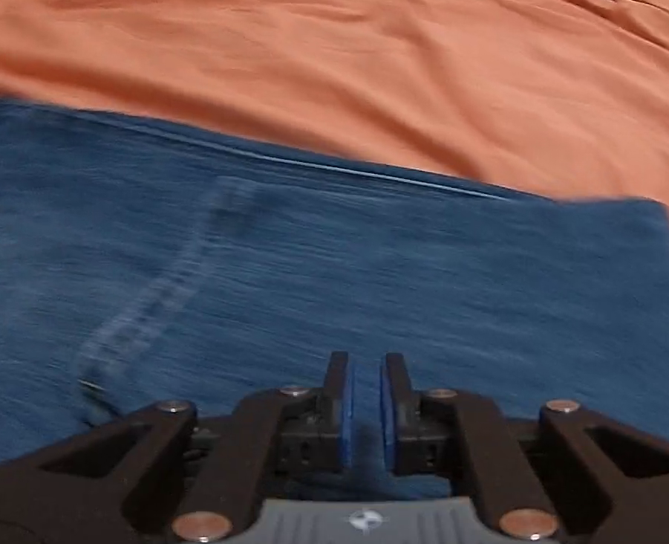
How far does the camera sit from the point at <34, 261>?
=> It's roughly 0.286 m from the lens.
What is the depth value of the point at <416, 297>?
=> 0.274 m, roughly.
What is the depth value of the point at <467, 418>?
=> The point at <467, 418> sits about 0.088 m away.
The point at <190, 170> — depth?
=> The depth is 0.348 m.
Tell me which of the point at <171, 311> and the point at <310, 173> is more distant from the lens.
=> It's the point at <310, 173>.
Work out how far the point at <18, 342> is from the camera's viewpoint.
=> Looks like 0.239 m.
Based on this photo, what's the distance between the point at <34, 261> and the point at <171, 311>?
=> 0.097 m
How far would I have to move to get from the point at <18, 342> to the point at <310, 173> in a straight line?
=> About 0.198 m apart.
